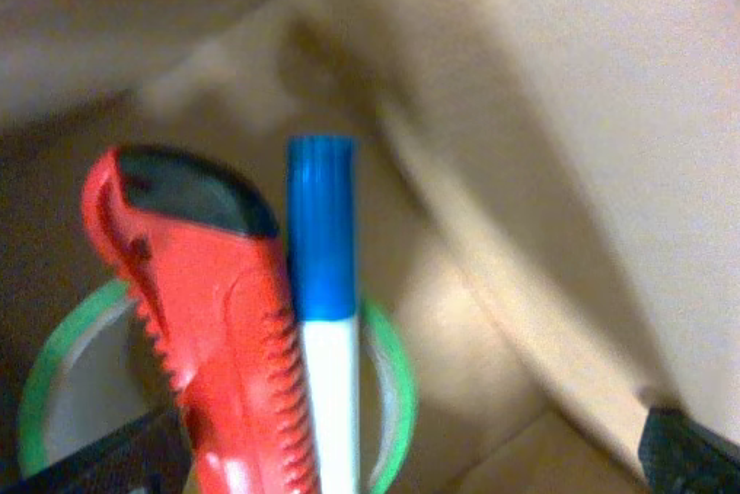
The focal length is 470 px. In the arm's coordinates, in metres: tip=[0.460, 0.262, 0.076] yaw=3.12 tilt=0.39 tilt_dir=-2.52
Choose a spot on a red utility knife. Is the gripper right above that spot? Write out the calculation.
Red utility knife: at (181, 223)
Going straight down, the gripper lands at: (379, 363)
Gap right in the picture ≈ -0.041 m
Gap up in the picture ≈ 0.041 m
Picture right, in the arm's axes = (cos(yaw), sin(yaw)) = (cos(3.12), sin(3.12)) = (-1.000, 0.022)
Picture up, in the arm's axes = (-sin(yaw), cos(yaw)) = (-0.022, -1.000)
Move = gap right × picture right + gap up × picture up = -0.041 × (-1.000, 0.022) + 0.041 × (-0.022, -1.000) = (0.040, -0.042) m
Goal = tip + move = (0.460, 0.262) + (0.040, -0.042) = (0.500, 0.220) m
Length of the move = √(0.040² + (-0.042)²) = 0.058 m
Lined up (within 0.02 m)? 0.058 ≥ 0.02, so no
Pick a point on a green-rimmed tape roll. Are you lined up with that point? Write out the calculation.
Green-rimmed tape roll: at (51, 354)
Going straight down, the gripper lands at: (379, 363)
Gap right in the picture ≈ -0.072 m
Gap up in the picture ≈ 0.011 m
Picture right, in the arm's axes = (cos(yaw), sin(yaw)) = (cos(3.12), sin(3.12)) = (-1.000, 0.022)
Picture up, in the arm's axes = (-sin(yaw), cos(yaw)) = (-0.022, -1.000)
Move = gap right × picture right + gap up × picture up = -0.072 × (-1.000, 0.022) + 0.011 × (-0.022, -1.000) = (0.072, -0.013) m
Goal = tip + move = (0.460, 0.262) + (0.072, -0.013) = (0.532, 0.249) m
Length of the move = √(0.072² + (-0.013)²) = 0.073 m
Lined up (within 0.02 m)? 0.073 ≥ 0.02, so no
